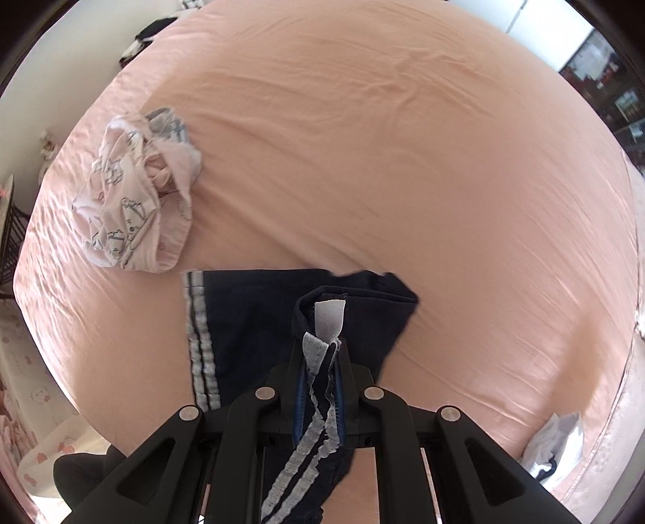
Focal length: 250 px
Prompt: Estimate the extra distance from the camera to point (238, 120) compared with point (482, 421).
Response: 3.7 cm

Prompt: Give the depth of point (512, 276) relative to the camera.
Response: 21.9 cm

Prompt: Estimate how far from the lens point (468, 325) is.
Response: 21.5 cm

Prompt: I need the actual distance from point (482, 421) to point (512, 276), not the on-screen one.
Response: 16.8 cm

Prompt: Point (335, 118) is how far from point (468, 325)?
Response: 26.6 cm

